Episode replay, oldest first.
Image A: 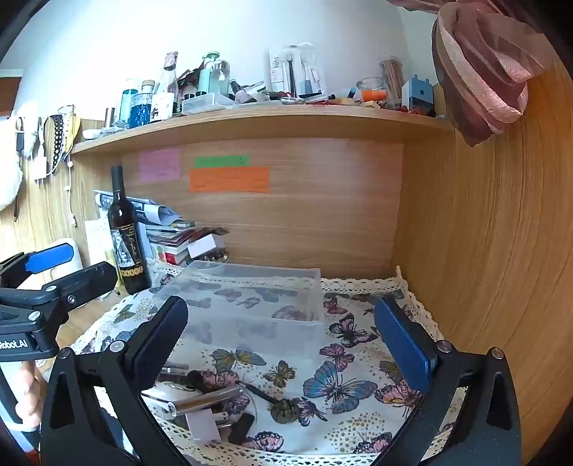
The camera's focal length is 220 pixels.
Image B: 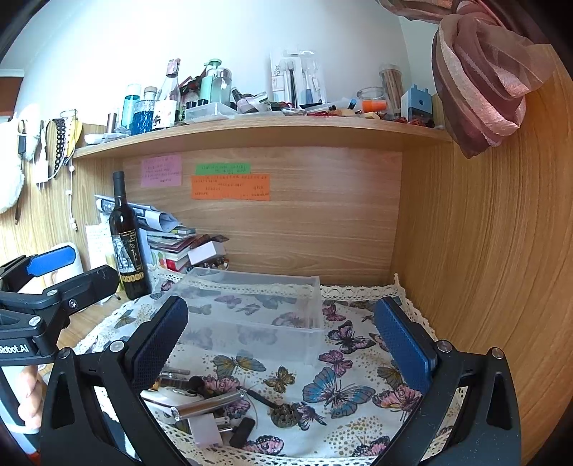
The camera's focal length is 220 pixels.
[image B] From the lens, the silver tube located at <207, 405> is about 0.177 metres away.
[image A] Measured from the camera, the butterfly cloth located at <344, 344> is 0.313 metres away.
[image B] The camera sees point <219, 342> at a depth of 0.293 metres.
